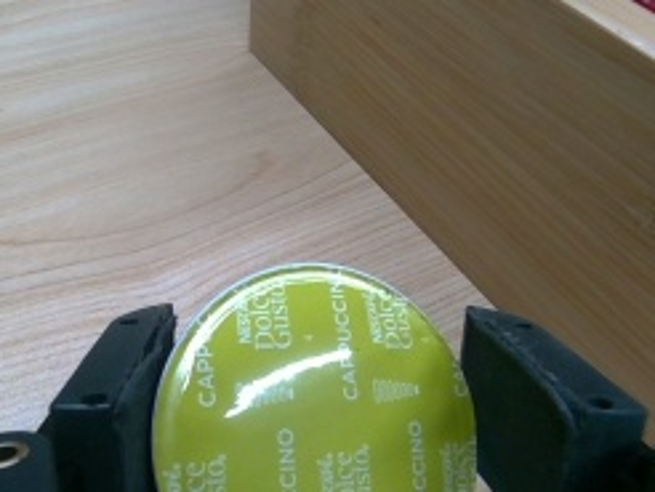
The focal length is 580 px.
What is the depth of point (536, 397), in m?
0.071
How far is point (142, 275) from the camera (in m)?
0.161
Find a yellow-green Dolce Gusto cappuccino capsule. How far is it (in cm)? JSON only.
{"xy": [318, 434], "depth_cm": 7.4}
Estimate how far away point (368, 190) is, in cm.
18.6
